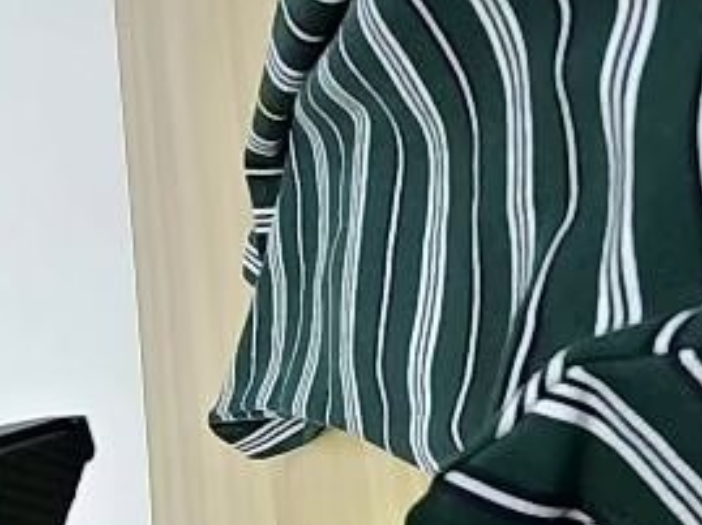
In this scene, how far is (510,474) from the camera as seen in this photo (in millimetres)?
105

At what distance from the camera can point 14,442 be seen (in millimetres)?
82

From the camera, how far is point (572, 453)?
10.2cm

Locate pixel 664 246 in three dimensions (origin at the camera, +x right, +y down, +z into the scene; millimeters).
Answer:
(39, -2, 97)

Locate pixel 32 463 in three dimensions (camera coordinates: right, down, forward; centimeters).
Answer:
(-3.2, 2.1, 8.3)

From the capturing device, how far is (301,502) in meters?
0.292

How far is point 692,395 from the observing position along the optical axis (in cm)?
8.5

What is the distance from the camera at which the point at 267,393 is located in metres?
0.302

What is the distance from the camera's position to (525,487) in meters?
0.104

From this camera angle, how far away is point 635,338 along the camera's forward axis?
9.6 cm

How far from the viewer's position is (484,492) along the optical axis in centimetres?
10.6
